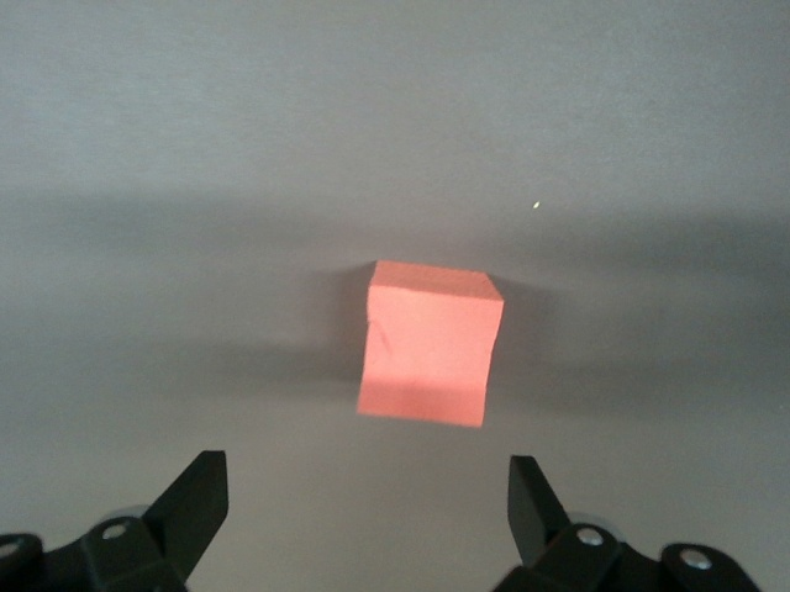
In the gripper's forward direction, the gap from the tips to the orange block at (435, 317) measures 45 millimeters.
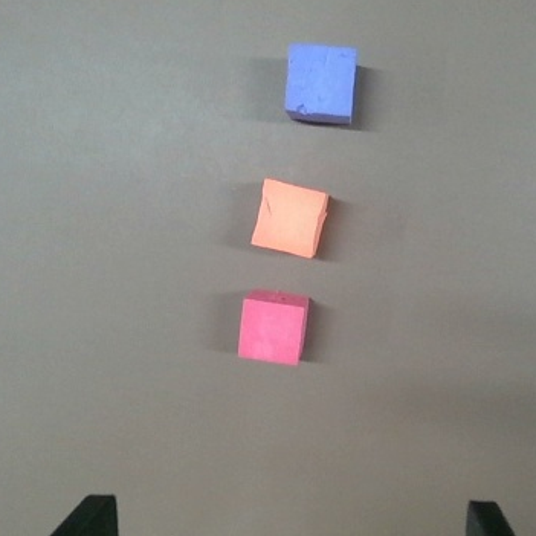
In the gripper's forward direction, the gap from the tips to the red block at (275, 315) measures 412 millimeters.
